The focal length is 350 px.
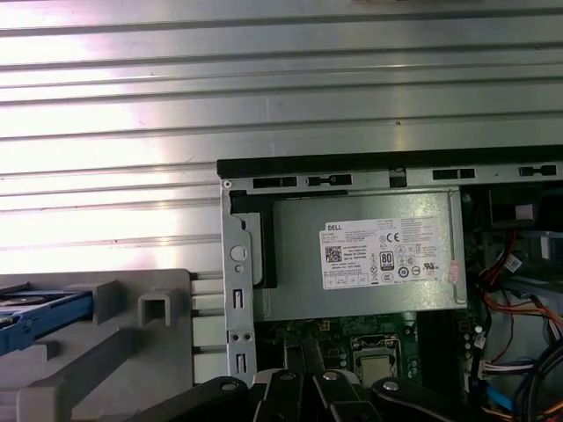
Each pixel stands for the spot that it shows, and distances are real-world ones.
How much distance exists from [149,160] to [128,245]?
0.312 feet

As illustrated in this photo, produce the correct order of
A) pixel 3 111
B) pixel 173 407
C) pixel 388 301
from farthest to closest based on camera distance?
1. pixel 3 111
2. pixel 388 301
3. pixel 173 407

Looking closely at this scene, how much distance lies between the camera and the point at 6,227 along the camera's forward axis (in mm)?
373

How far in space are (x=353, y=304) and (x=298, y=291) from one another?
36mm

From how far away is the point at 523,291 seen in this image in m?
0.316

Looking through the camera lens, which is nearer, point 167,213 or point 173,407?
point 173,407

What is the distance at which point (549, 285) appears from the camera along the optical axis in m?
0.302

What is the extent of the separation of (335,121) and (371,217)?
19.4cm

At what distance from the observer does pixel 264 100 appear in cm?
38.3

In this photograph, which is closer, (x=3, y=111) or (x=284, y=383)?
(x=284, y=383)

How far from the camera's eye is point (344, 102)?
1.264ft

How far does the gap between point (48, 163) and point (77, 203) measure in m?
0.054

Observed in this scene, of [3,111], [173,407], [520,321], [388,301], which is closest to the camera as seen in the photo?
[173,407]

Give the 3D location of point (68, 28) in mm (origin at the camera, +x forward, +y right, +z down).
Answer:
(380, -236, -206)

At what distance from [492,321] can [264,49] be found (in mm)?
380

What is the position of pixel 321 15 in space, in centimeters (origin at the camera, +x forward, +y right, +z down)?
(38.7, 4.4, -22.4)

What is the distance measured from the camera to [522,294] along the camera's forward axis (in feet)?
1.093

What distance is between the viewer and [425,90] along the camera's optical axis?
388mm

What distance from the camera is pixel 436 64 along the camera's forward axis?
1.275 feet

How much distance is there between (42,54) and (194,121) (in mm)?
183

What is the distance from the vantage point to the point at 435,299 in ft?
0.725

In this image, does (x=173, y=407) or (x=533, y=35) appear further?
(x=533, y=35)

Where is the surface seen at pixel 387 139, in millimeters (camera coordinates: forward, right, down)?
(385, 117, -84)
